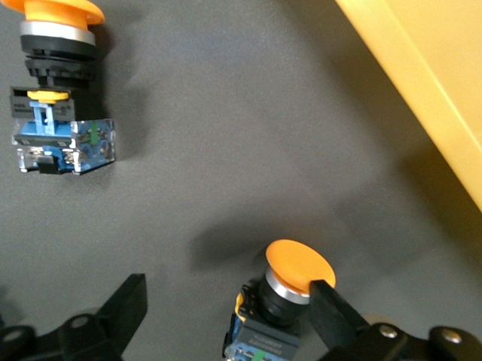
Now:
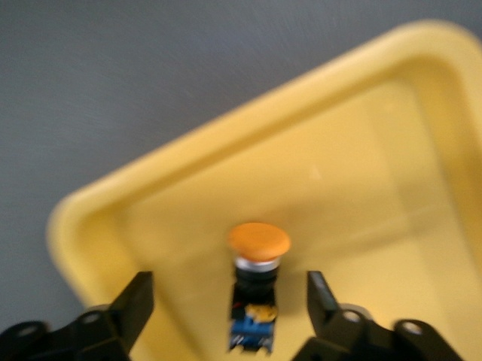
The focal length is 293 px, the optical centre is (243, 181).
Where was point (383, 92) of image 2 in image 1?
out of view
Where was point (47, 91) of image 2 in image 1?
out of view
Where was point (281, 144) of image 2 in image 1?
out of view
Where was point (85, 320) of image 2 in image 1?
on the gripper
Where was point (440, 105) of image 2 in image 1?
out of view
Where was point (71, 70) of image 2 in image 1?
out of view
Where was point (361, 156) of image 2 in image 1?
out of view
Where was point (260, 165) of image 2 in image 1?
out of view
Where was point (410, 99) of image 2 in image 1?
out of view
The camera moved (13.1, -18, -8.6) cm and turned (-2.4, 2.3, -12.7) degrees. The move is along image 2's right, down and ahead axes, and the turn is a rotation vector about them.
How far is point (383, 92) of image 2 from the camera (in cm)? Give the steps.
In image 1: out of view, so can't triangulate
Estimated depth ≈ 17.5 cm
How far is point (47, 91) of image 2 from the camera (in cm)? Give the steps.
In image 1: out of view, so can't triangulate
Estimated depth ≈ 18.8 cm
